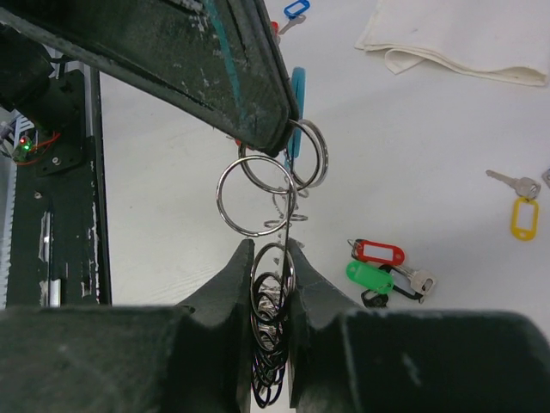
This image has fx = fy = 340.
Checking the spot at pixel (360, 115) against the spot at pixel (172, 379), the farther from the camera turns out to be the spot at pixel (360, 115).
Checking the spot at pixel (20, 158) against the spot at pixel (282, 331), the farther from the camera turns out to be the spot at pixel (20, 158).
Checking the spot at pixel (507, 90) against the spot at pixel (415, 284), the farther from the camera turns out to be the spot at pixel (507, 90).
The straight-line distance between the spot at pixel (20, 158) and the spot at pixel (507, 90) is 25.9 in.
